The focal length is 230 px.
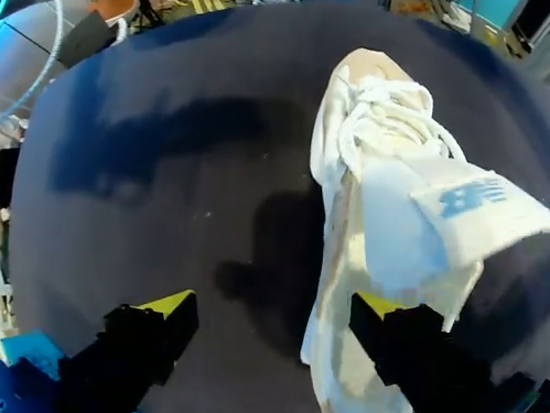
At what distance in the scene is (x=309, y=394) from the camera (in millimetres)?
177

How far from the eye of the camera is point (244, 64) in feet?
0.763

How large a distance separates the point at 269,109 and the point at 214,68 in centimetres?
9.9

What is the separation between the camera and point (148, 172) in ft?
0.779

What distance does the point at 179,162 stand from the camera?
231 millimetres

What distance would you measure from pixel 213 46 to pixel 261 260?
27.0 centimetres

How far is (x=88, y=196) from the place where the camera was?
10.08 inches

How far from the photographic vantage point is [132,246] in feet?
0.758

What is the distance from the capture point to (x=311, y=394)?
0.579 ft

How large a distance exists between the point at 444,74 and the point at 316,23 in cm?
17.1

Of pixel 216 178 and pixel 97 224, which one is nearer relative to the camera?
pixel 216 178

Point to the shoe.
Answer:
(389,212)

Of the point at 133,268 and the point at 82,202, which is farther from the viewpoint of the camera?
the point at 82,202

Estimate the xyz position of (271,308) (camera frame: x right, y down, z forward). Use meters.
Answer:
(-0.003, 0.092, 0.196)

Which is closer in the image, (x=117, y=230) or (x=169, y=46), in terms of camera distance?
(x=117, y=230)

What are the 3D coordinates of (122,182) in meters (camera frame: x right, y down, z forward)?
(-0.189, -0.030, 0.244)

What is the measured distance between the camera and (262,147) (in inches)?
8.50

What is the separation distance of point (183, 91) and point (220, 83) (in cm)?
5.0
